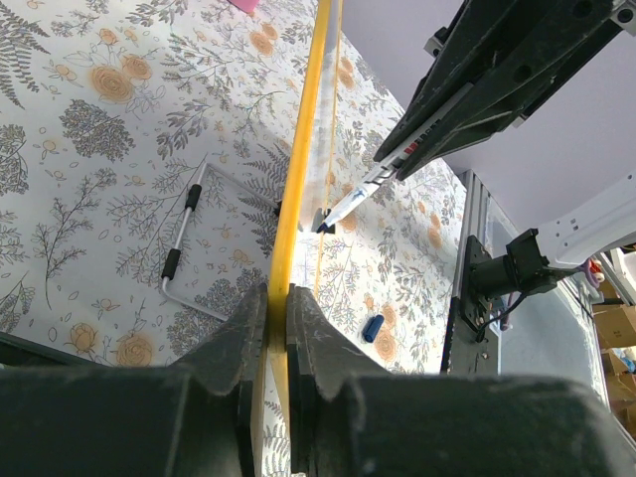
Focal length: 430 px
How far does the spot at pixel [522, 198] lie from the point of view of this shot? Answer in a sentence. The spot at pixel [522, 198] is at a depth of 98.7 centimetres.
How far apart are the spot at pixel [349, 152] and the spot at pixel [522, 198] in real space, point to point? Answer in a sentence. Between the spot at pixel [349, 152] and the spot at pixel [522, 198], the distance is 53.9 centimetres.
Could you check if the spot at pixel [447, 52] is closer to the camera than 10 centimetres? no
